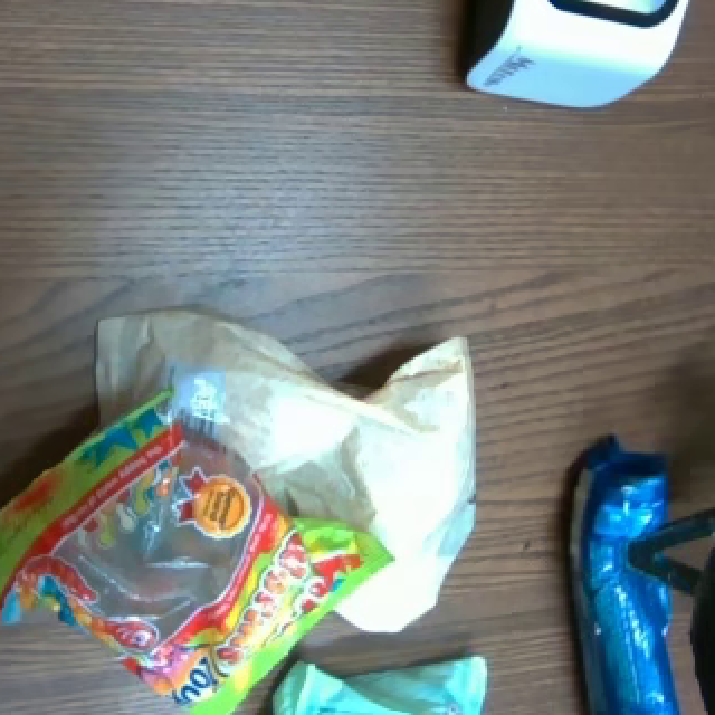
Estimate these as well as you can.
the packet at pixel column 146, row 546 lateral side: left
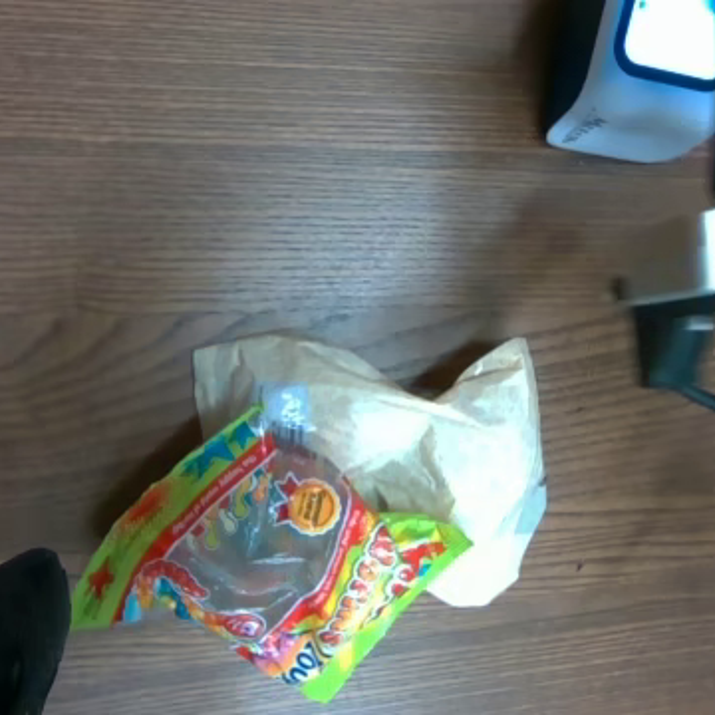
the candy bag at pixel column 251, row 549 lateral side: left
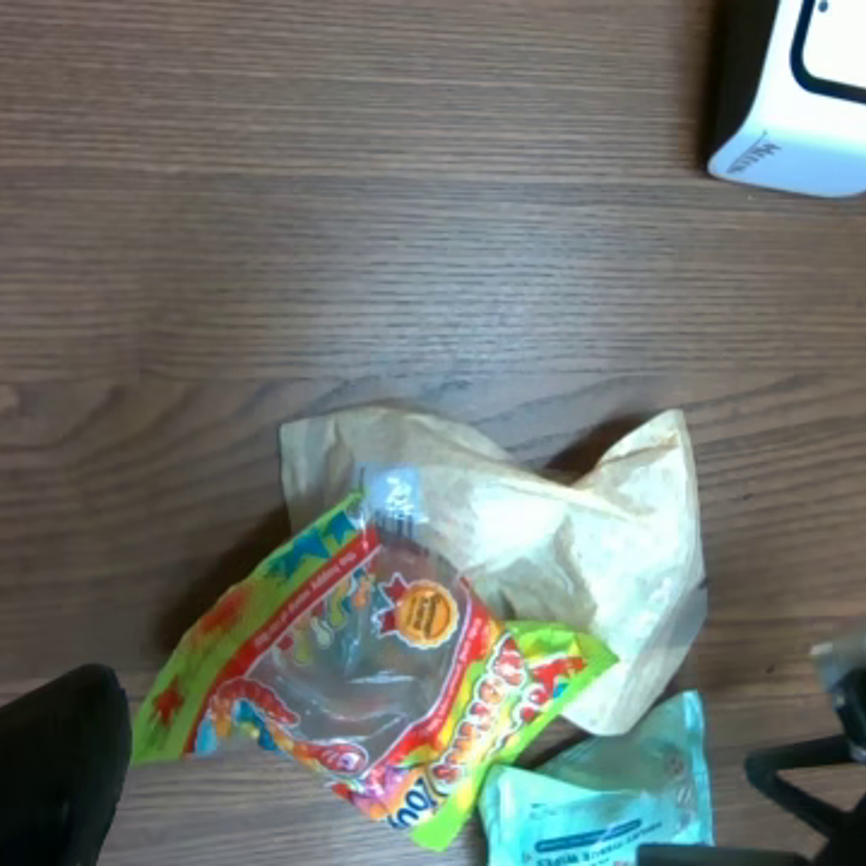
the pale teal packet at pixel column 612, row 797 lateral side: right
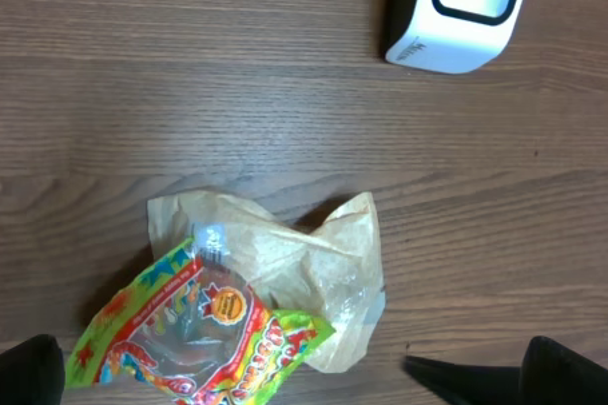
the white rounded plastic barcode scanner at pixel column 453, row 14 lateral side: right
